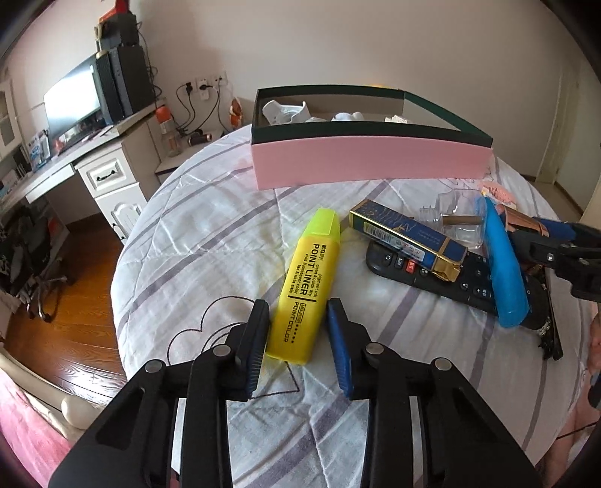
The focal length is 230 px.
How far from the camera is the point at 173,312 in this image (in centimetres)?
12.1

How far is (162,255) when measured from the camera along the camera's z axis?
152 millimetres

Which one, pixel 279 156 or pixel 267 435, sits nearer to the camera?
pixel 267 435

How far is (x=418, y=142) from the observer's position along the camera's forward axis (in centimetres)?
18.2

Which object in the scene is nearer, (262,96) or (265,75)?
(262,96)

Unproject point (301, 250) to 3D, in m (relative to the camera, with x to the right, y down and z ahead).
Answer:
(0.004, 0.002, 0.131)

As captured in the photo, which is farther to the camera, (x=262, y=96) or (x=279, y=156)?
(x=262, y=96)

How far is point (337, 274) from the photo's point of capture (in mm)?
135

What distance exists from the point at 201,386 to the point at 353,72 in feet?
4.715

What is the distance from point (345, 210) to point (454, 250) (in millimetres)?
90

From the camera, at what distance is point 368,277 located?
132 mm

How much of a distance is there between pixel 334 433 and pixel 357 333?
0.158ft

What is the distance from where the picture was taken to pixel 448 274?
4.32 inches

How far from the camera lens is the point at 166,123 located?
0.830m

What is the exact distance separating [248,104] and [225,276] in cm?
125.7

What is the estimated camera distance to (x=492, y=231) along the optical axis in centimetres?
11.0

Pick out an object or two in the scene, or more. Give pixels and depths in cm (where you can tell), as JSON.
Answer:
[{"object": "black remote", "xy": [447, 280], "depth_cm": 11.2}, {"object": "blue-and-gold box", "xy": [408, 238], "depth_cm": 12.2}, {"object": "monitor", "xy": [71, 101]}, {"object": "yellow highlighter", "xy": [306, 287], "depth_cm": 11.5}, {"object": "blue bar", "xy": [503, 263]}]

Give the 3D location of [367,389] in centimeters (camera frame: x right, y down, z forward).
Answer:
(2.3, 4.6, 6.1)
